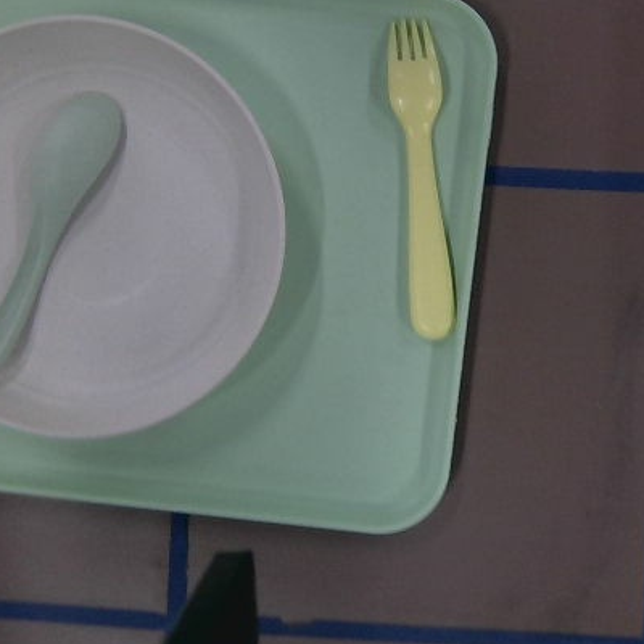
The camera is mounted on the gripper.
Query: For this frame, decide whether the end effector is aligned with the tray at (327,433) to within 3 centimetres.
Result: no
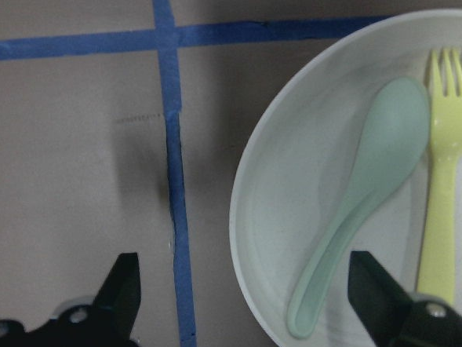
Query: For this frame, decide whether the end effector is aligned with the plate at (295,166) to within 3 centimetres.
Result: no
